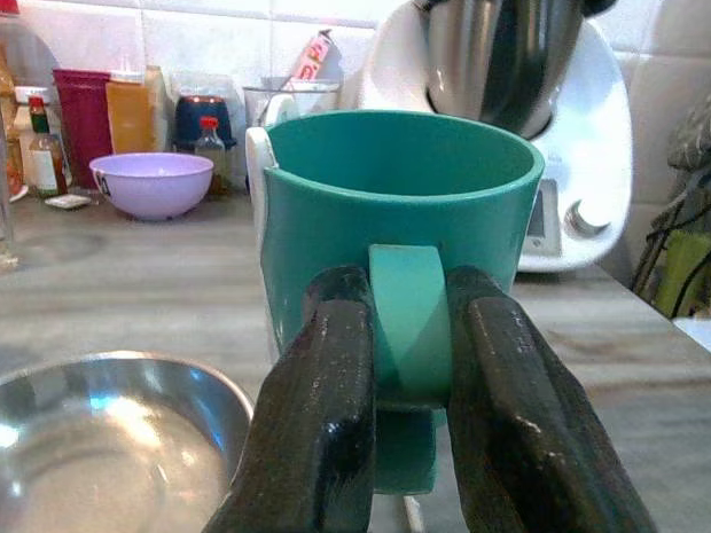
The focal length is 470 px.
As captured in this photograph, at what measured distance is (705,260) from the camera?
64.3cm

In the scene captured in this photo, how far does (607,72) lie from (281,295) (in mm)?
559

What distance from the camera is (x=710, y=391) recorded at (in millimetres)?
321

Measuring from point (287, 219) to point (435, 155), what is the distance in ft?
0.250

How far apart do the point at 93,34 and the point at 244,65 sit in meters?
0.219

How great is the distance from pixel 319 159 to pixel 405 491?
10.9 centimetres

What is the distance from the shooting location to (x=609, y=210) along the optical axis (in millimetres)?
461

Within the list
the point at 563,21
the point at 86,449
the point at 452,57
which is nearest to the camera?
the point at 86,449

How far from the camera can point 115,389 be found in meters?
0.244

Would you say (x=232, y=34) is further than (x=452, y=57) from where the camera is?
Yes

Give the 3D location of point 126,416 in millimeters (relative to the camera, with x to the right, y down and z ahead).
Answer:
(-117, 77, 237)

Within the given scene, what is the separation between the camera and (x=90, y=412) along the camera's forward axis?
0.774 feet

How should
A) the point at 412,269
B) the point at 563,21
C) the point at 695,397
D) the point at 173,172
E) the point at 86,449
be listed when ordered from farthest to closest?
the point at 173,172, the point at 563,21, the point at 695,397, the point at 86,449, the point at 412,269

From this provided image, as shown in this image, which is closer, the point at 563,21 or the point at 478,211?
the point at 478,211

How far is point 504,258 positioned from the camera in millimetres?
118

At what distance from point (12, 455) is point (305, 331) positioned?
0.732 feet

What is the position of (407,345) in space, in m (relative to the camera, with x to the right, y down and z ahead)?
(0.009, 0.013, 0.079)

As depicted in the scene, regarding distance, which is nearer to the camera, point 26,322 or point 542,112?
point 26,322

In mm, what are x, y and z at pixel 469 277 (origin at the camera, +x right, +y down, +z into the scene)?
(22, 2, 90)

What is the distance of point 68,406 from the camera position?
0.235m

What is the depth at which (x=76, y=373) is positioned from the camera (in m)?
0.242

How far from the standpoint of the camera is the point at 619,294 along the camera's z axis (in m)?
0.460

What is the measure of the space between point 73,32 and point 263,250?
739mm
